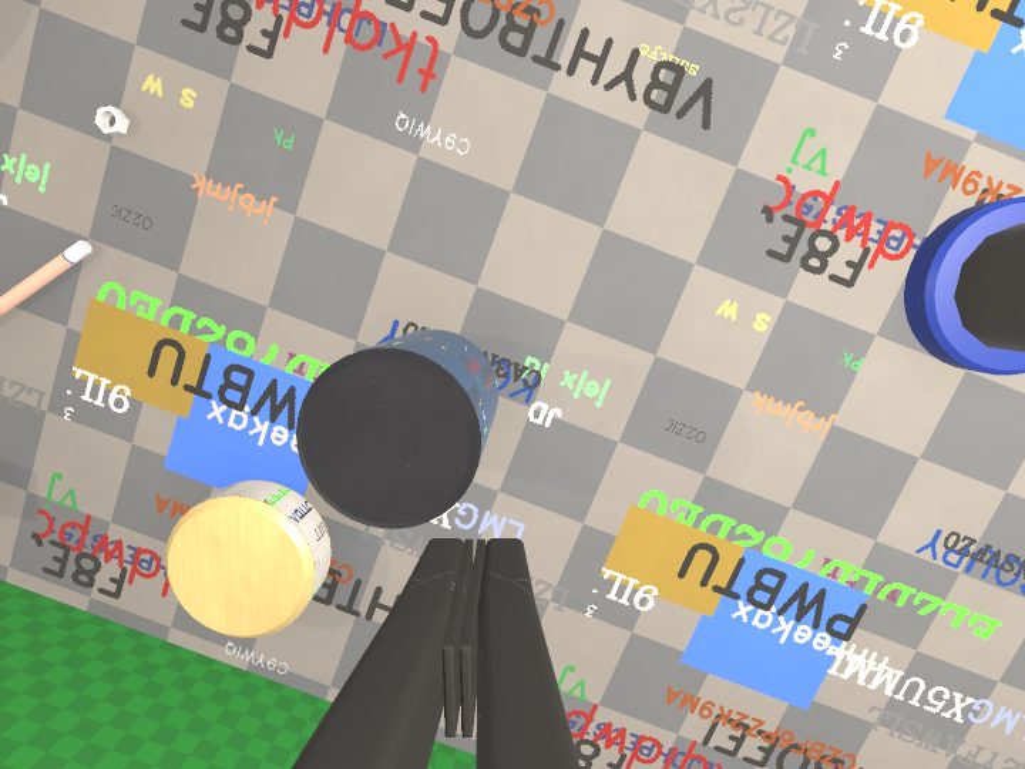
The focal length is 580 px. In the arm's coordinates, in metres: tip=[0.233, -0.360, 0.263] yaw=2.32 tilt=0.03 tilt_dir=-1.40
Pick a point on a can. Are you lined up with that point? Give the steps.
Can: at (399, 427)
Spot straight below the gripper: (514, 392)
Offset right in the picture ≈ -0.041 m
Offset up in the picture ≈ 0.006 m (measured in the arm's xy plane; from this camera angle, the point appears below the landing spot)
Picture right, in the arm's axes = (cos(yaw), sin(yaw)) = (cos(2.32), sin(2.32)) = (-0.681, 0.732)
Picture up, in the arm's axes = (-sin(yaw), cos(yaw)) = (-0.732, -0.681)
Move = offset right × picture right + offset up × picture up = -0.041 × (-0.681, 0.732) + 0.006 × (-0.732, -0.681) = (0.024, -0.034) m
New position = tip + move = (0.233, -0.360) + (0.024, -0.034) = (0.257, -0.394) m
Length of the move = √(0.024² + (-0.034)²) = 0.042 m
Lined up (within 0.02 m)? 0.042 ≥ 0.02, so no
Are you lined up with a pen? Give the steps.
Pen: at (44, 275)
Spot straight below the gripper: (514, 392)
Offset right in the picture ≈ -0.263 m
Offset up in the picture ≈ 0.068 m
Picture right, in the arm's axes = (cos(yaw), sin(yaw)) = (cos(2.32), sin(2.32)) = (-0.681, 0.732)
Picture up, in the arm's axes = (-sin(yaw), cos(yaw)) = (-0.732, -0.681)
Move = offset right × picture right + offset up × picture up = -0.263 × (-0.681, 0.732) + 0.068 × (-0.732, -0.681) = (0.129, -0.239) m
New position = tip + move = (0.233, -0.360) + (0.129, -0.239) = (0.362, -0.599) m
Length of the move = √(0.129² + (-0.239)²) = 0.272 m
Lined up (within 0.02 m)? 0.272 ≥ 0.02, so no
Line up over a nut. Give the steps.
Nut: at (106, 117)
Spot straight below the gripper: (514, 392)
Offset right in the picture ≈ -0.220 m
Offset up in the picture ≈ 0.153 m
Picture right, in the arm's axes = (cos(yaw), sin(yaw)) = (cos(2.32), sin(2.32)) = (-0.681, 0.732)
Picture up, in the arm's axes = (-sin(yaw), cos(yaw)) = (-0.732, -0.681)
Move = offset right × picture right + offset up × picture up = -0.220 × (-0.681, 0.732) + 0.153 × (-0.732, -0.681) = (0.038, -0.265) m
New position = tip + move = (0.233, -0.360) + (0.038, -0.265) = (0.271, -0.625) m
Length of the move = √(0.038² + (-0.265)²) = 0.268 m
Lined up before the move (within 0.02 m)? 0.268 ≥ 0.02, so no
